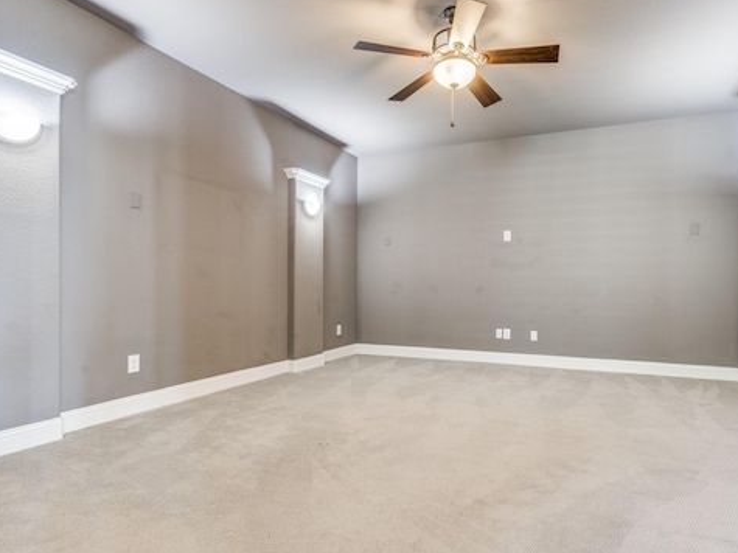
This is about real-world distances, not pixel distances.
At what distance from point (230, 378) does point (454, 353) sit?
2.73m

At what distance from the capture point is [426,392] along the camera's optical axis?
151 inches

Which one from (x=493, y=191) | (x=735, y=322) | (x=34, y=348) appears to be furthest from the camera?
(x=493, y=191)

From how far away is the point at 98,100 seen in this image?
3193mm

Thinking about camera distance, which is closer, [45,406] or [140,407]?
[45,406]

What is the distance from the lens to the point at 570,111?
4.28 metres

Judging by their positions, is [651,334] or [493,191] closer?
[651,334]

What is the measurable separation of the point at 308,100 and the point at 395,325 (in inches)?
117

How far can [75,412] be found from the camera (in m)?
3.00

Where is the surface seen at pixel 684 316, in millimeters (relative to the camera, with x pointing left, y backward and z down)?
(-3324, -4251, 417)

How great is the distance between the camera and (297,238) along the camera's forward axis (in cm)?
486

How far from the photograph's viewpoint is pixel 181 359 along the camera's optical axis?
3.70m

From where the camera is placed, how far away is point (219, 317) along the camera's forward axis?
4054mm

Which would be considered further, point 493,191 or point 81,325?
point 493,191

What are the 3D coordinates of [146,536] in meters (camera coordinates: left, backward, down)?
(0.82, -1.70, 0.98)

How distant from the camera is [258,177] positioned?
4511 millimetres

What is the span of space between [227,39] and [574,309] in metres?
4.23

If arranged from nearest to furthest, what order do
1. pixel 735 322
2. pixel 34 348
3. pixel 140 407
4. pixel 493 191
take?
pixel 34 348, pixel 140 407, pixel 735 322, pixel 493 191

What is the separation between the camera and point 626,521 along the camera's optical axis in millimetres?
1628

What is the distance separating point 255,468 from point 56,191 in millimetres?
2043

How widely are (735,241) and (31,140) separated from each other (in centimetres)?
582

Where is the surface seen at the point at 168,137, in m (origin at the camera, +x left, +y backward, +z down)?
(1.55, -3.65, -1.09)

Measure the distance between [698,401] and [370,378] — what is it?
2910 mm
